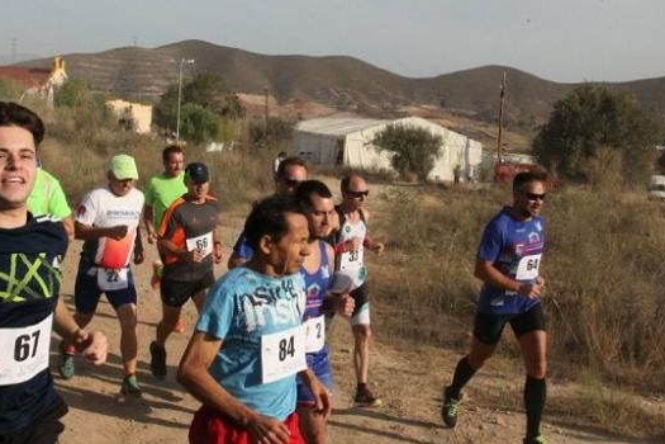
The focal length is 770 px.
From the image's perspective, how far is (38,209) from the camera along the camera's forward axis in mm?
5307

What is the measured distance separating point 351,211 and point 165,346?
88.5 inches

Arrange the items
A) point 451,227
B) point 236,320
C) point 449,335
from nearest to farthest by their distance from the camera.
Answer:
point 236,320, point 449,335, point 451,227

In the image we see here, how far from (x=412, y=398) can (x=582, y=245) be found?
5.43m

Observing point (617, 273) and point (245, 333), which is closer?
point (245, 333)

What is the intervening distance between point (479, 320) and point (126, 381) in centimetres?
277

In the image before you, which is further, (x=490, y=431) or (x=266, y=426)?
(x=490, y=431)

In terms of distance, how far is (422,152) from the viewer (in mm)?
45059

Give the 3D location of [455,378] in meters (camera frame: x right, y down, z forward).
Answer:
(0.91, 1.15, 5.91)

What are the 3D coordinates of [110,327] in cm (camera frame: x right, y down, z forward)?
(-235, 111, 818)

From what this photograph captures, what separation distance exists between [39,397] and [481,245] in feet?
11.4

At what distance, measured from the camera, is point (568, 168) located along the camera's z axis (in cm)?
3436

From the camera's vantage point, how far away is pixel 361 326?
20.7ft

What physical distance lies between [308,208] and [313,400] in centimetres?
98

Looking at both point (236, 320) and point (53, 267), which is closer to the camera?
point (53, 267)

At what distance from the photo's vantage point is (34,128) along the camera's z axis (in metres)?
2.69

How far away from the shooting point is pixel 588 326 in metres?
8.03

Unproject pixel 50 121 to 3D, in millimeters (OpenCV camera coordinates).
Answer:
(-10730, -3811, 28445)

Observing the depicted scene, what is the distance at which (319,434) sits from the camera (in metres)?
4.14

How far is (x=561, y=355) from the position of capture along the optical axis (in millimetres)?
8135

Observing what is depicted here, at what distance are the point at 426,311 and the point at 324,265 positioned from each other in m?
5.17

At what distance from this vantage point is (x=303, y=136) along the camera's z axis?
178 ft

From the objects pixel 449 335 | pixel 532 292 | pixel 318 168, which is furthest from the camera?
pixel 318 168
